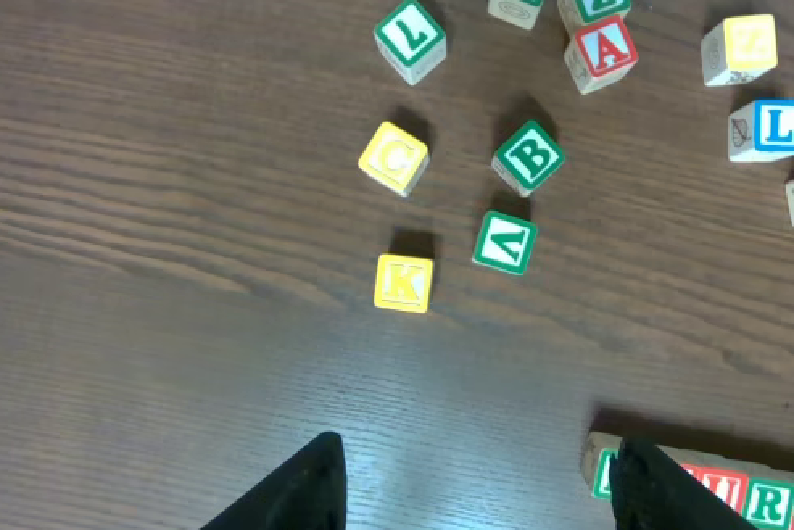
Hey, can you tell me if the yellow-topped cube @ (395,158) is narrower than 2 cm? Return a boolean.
false
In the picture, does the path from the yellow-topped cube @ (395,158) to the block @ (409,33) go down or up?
up
